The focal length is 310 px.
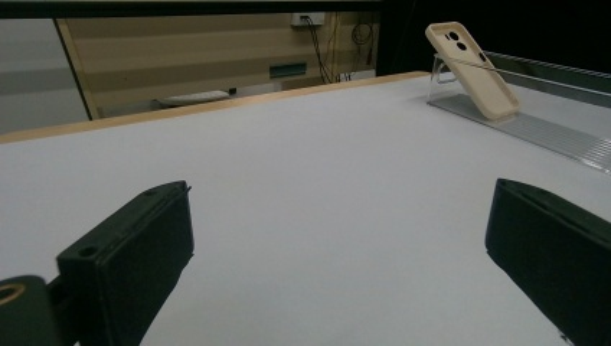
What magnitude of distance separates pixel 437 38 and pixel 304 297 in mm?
435

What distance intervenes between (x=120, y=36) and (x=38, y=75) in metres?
0.309

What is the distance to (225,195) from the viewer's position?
0.268m

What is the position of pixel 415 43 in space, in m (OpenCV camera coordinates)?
(0.480, -0.565, 1.362)

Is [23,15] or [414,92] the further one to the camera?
[23,15]

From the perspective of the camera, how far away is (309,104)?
47.0 centimetres

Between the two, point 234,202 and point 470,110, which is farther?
point 470,110

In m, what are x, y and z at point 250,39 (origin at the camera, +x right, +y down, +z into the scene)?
(-0.258, -0.616, 1.438)

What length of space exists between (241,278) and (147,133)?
25.7 centimetres

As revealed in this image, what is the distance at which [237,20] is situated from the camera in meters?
1.369

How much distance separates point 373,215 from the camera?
249 millimetres

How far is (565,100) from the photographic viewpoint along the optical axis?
1.298 feet

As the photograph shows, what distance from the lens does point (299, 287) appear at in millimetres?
188

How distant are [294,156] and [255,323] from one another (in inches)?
7.53

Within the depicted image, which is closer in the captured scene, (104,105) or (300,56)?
(104,105)

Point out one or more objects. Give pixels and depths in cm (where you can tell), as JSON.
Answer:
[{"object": "rack", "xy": [533, 130], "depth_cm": 39.9}, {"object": "phone case", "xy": [473, 68]}]

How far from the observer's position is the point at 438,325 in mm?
169

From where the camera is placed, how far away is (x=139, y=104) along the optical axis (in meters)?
1.412
